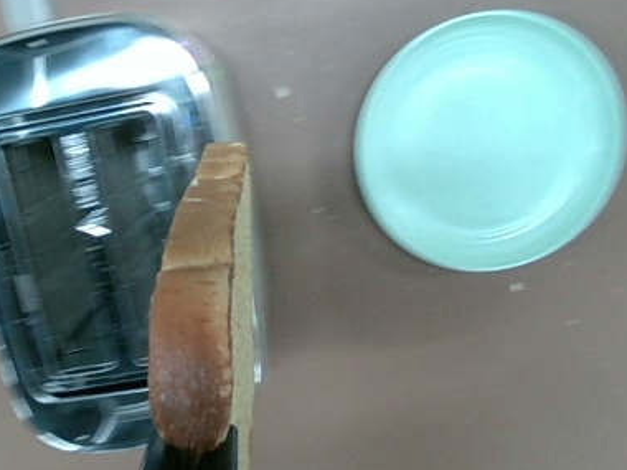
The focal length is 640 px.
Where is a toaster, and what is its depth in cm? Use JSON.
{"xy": [81, 254], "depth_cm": 35.6}
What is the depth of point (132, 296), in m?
0.364
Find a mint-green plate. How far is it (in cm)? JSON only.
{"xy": [490, 139], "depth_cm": 50.1}
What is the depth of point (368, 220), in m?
0.526
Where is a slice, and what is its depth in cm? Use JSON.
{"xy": [197, 312], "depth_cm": 14.4}
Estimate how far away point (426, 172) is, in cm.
50.9
